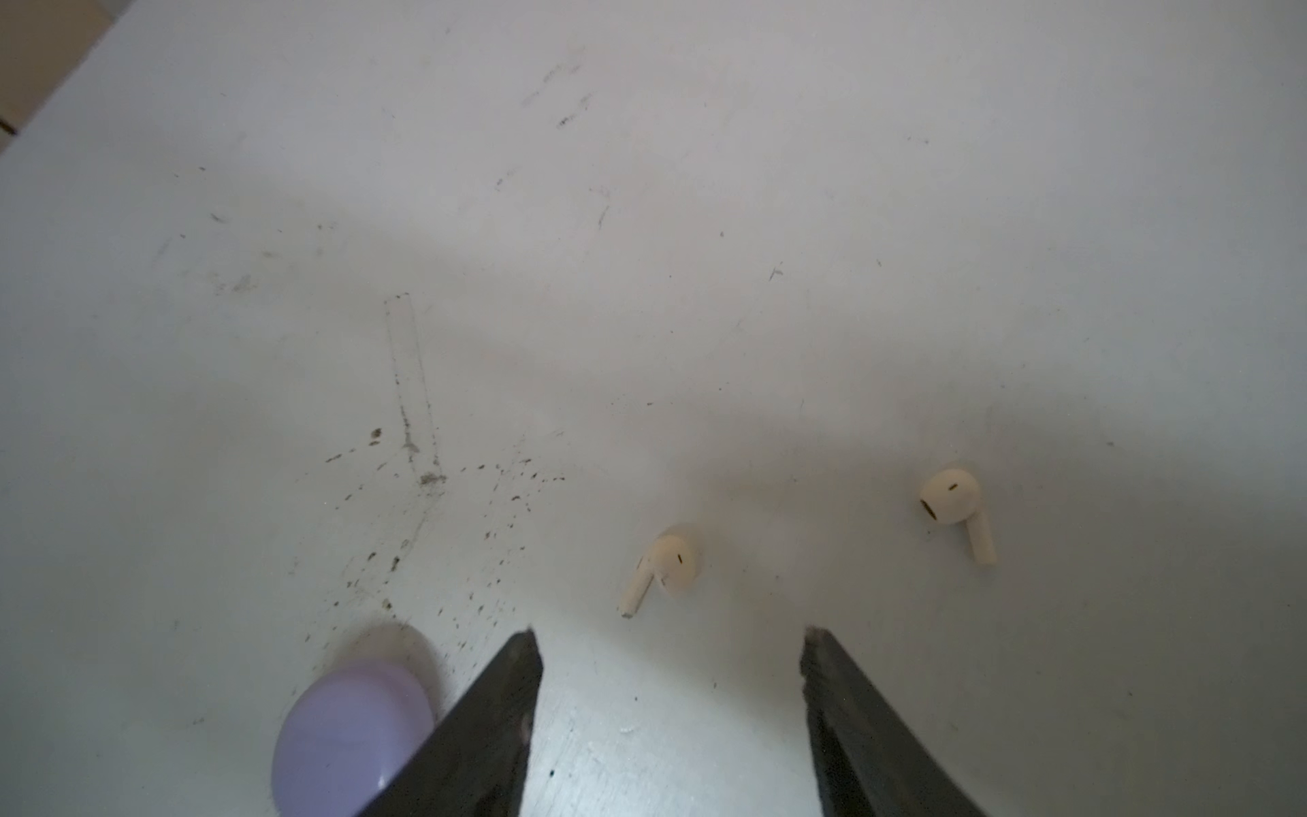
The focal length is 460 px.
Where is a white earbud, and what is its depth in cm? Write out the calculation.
Location: (669, 563)
Edge pixels: (638, 563), (678, 595)
Span in pixels = sqrt((678 - 638)^2 + (595 - 563)^2) = 51 px
Real span ≈ 1.7 cm
Depth = focal length * real span / span in pixels = 460 * 1.7 / 51 = 15.3 cm
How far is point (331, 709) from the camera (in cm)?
14.5
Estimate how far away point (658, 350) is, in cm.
18.7
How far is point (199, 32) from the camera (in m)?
0.274
